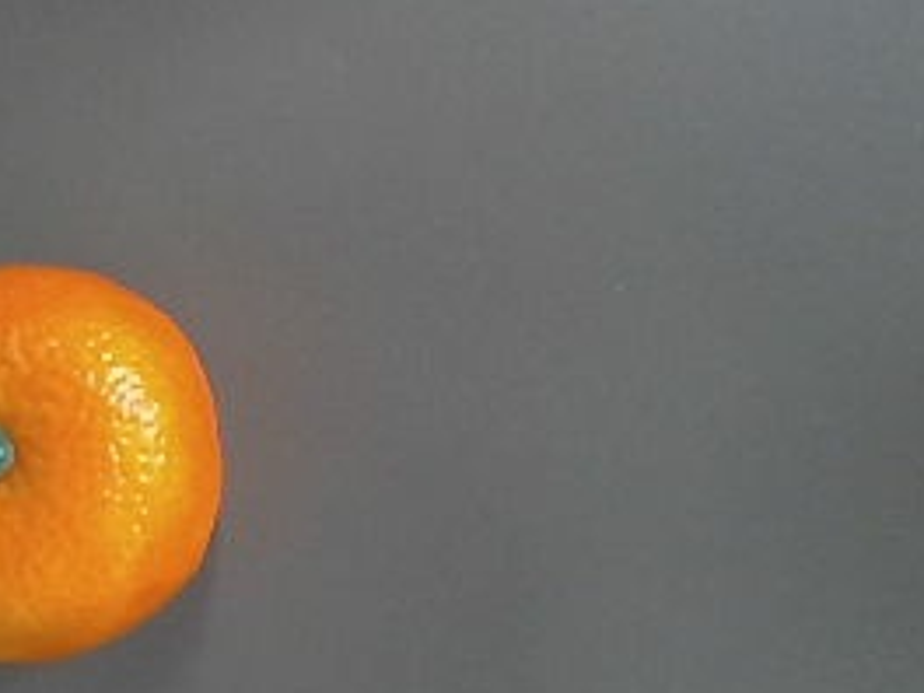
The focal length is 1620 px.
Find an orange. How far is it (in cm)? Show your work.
Location: (15, 453)
Endpoints: (17, 267), (17, 659)
Size in the image = 659 - 267 = 392 px
Actual size ~ 6.7 cm
Distance = focal length * actual size / size in the image = 1620 * 6.7 / 392 = 27.7 cm
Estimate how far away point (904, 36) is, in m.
0.328
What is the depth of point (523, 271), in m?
0.325
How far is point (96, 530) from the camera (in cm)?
27.1
